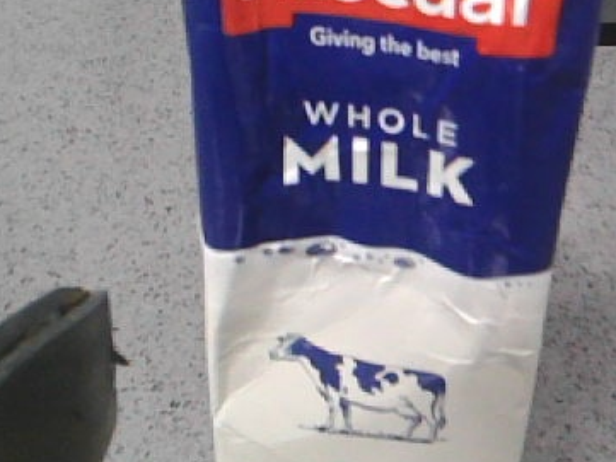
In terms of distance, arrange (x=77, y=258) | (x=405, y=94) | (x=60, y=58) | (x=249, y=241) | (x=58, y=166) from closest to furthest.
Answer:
1. (x=405, y=94)
2. (x=249, y=241)
3. (x=77, y=258)
4. (x=58, y=166)
5. (x=60, y=58)

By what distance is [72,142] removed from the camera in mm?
402

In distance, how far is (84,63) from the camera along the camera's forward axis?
1.500 feet

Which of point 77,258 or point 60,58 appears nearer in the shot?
point 77,258

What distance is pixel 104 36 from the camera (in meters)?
0.480

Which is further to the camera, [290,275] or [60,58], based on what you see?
[60,58]

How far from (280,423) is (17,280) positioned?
0.172 m

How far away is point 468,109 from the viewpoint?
141mm

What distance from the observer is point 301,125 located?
0.149 meters

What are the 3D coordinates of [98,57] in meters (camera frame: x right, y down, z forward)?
(-0.113, -0.095, 0.463)

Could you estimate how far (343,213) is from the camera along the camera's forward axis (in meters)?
0.160

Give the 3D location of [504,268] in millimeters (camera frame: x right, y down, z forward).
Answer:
(38, 7, 160)

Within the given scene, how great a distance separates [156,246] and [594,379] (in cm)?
17.4

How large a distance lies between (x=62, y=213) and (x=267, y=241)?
0.219 m

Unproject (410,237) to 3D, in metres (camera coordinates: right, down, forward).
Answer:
(0.020, 0.001, 0.161)

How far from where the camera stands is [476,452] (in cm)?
19.6

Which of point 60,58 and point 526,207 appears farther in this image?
point 60,58

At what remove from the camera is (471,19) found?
131 mm

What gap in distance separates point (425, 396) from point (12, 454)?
11.8cm

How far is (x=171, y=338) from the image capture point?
0.307 meters

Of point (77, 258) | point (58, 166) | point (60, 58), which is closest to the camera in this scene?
point (77, 258)

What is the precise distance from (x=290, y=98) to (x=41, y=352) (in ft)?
0.246
